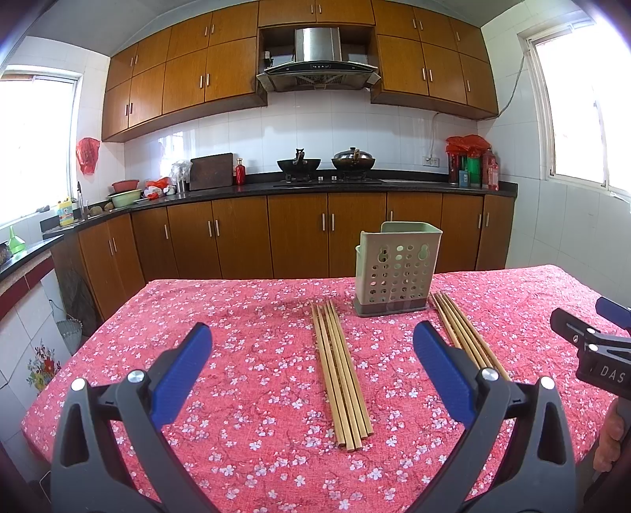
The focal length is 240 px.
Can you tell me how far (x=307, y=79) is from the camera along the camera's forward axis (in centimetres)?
147.7

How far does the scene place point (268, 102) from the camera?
69.22 inches

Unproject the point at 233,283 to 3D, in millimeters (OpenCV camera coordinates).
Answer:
(-177, 57, 511)

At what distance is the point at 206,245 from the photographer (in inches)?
62.25

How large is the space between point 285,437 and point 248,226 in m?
1.459

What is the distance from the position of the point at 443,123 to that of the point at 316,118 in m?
1.191

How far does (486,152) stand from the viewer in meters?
1.575

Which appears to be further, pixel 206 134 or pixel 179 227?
pixel 206 134

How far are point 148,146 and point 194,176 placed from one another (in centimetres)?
73.7

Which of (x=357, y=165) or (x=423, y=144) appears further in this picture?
(x=423, y=144)

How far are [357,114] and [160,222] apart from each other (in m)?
1.813

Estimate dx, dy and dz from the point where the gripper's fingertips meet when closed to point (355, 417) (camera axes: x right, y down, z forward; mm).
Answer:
(42, 128, 74)

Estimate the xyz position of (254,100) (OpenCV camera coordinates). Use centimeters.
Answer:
(-46.8, -123.6, 158.4)

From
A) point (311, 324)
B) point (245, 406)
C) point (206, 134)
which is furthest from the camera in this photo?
point (206, 134)

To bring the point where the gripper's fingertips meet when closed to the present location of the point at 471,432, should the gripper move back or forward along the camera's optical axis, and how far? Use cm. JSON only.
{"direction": "back", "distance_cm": 8.8}

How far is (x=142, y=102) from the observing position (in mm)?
1358

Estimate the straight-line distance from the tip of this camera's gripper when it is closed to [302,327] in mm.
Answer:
248

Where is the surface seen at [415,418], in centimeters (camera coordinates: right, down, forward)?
(10.5, 16.8, 19.5)

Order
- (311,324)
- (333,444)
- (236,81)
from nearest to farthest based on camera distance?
(333,444) → (311,324) → (236,81)

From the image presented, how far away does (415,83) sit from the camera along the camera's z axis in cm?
136.5

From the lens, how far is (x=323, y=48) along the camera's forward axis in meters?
1.327

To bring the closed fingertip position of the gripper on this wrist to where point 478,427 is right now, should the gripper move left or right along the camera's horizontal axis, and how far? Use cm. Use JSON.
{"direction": "right", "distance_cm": 4.6}

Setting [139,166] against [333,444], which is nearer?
[333,444]

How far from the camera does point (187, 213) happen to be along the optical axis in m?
1.500

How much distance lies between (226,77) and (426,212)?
5.764ft

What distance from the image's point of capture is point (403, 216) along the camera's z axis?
1.516m
